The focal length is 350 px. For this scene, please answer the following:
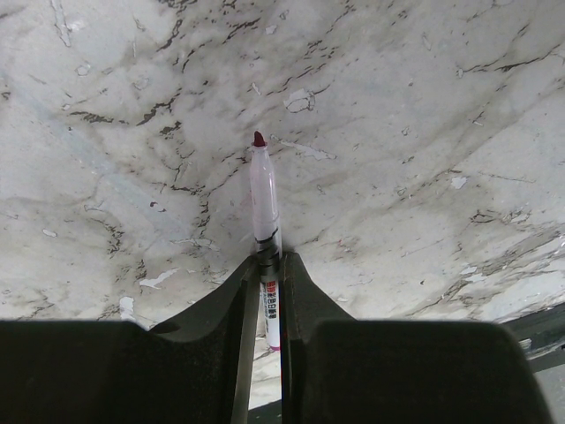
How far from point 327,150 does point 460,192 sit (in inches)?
2.41

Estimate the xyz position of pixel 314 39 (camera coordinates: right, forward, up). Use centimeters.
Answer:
(0.7, 8.9, 4.6)

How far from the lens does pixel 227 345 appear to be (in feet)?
0.223

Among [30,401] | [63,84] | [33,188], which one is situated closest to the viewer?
[30,401]

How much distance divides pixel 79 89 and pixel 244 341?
0.265ft

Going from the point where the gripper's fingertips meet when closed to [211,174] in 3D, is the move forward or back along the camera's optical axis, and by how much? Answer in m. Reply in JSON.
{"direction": "back", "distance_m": 0.035}

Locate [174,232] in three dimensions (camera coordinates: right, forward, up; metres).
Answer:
(-0.042, 0.131, -0.006)

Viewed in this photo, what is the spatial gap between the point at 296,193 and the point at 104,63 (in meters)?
0.070

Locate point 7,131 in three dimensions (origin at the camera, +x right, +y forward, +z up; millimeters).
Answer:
(-77, 95, 24)

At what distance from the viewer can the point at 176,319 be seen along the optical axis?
7.9 cm

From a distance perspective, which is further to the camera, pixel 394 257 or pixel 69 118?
pixel 394 257

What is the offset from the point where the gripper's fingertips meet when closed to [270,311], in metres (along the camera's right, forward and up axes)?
(0.000, 0.014, -0.026)

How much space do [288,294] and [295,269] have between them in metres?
0.024

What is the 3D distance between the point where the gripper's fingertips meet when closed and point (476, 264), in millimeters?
107

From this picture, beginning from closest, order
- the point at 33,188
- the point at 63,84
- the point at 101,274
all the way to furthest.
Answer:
1. the point at 63,84
2. the point at 33,188
3. the point at 101,274

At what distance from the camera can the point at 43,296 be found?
146mm

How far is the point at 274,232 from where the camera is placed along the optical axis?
5.31 inches

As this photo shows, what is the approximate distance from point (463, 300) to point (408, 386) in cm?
19.6

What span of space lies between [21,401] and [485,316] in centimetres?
24.6

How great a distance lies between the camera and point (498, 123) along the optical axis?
115 millimetres

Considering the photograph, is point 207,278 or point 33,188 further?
point 207,278

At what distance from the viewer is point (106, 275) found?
142 millimetres

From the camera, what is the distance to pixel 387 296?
185 mm

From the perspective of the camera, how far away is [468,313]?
21.3 cm

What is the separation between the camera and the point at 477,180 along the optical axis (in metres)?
0.133

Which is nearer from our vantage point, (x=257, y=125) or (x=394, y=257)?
(x=257, y=125)

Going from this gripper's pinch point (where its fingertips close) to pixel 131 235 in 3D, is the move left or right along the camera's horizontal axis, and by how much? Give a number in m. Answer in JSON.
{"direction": "left", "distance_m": 0.050}
